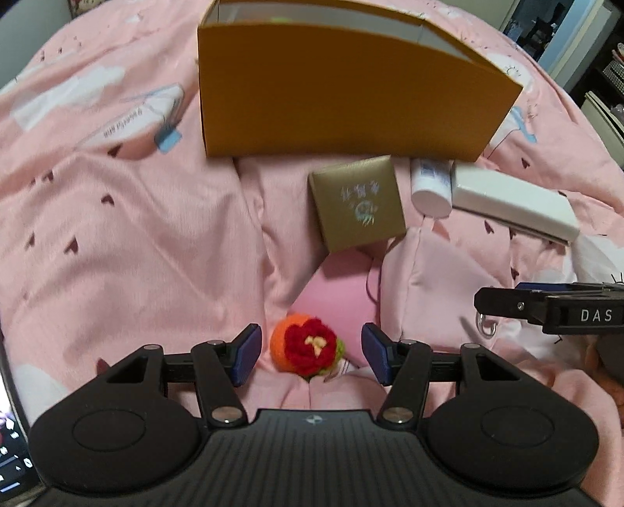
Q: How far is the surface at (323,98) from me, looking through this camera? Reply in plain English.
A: That's 200 mm.
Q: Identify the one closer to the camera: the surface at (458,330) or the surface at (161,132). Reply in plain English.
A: The surface at (458,330) is nearer.
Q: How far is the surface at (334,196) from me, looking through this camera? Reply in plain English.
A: Roughly 193 mm from the viewpoint.
